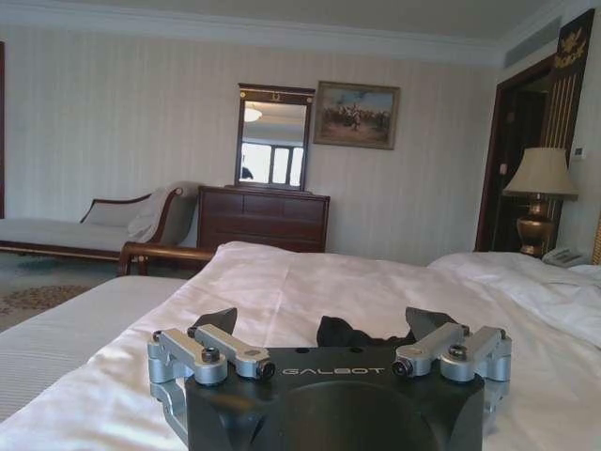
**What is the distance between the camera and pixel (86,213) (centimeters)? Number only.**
372

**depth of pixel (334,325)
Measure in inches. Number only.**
26

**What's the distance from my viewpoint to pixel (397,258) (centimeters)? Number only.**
381

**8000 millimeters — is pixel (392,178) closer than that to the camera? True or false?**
True

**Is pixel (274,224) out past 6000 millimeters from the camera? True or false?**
False

